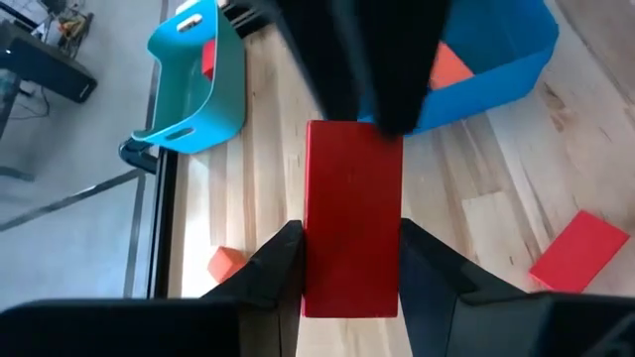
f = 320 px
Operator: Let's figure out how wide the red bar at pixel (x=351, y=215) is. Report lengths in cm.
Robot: 2.9cm
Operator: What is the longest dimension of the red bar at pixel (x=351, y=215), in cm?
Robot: 5.8cm
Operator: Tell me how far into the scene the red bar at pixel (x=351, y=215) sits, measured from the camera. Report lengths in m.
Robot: 0.095m
